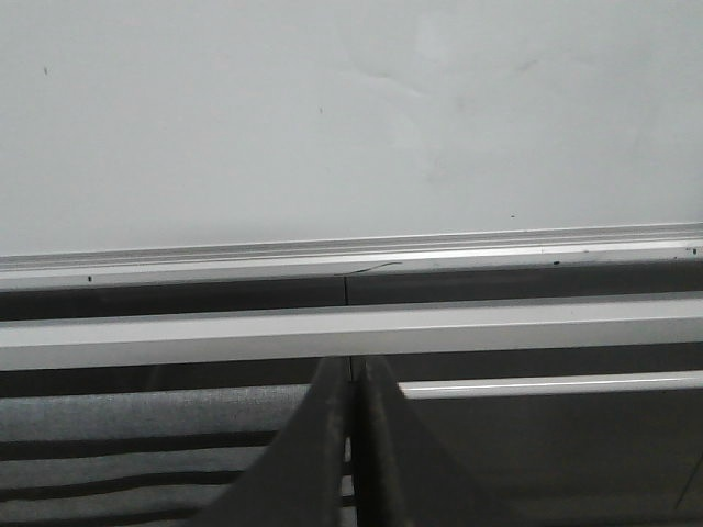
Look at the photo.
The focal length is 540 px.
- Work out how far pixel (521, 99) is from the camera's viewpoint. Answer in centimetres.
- Approximately 21.4 cm
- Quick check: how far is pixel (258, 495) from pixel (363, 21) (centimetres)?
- Approximately 17.2 cm
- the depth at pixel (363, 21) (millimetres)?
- Approximately 197 mm
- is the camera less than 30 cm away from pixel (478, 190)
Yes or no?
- Yes
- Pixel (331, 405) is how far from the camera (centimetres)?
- Approximately 8.9 cm
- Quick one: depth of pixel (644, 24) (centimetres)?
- Approximately 19.8 cm
